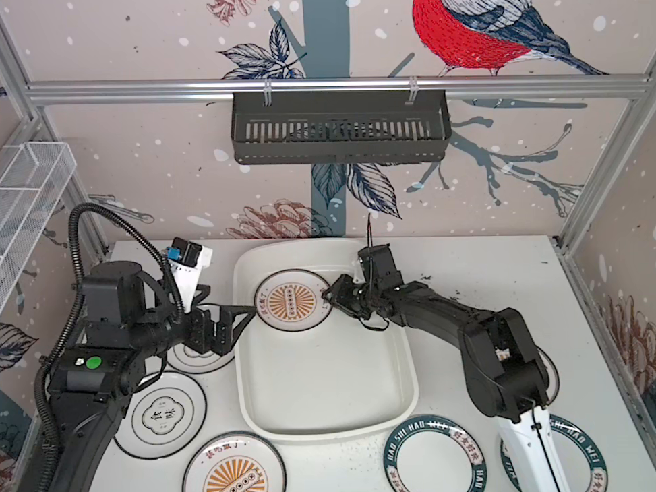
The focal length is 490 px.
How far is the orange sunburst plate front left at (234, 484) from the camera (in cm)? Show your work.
Physical size: about 18.2 cm
Edge pixels: (182, 484), (286, 484)
Apparent size = 286 - 182 = 104 px
Depth = focal length * physical size / apparent size = 490 * 18.2 / 104 = 85.8 cm
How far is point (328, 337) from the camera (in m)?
1.057
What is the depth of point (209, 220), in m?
1.229
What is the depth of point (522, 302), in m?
1.112
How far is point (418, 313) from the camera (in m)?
0.789
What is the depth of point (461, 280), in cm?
115.8
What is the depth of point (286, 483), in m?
0.846
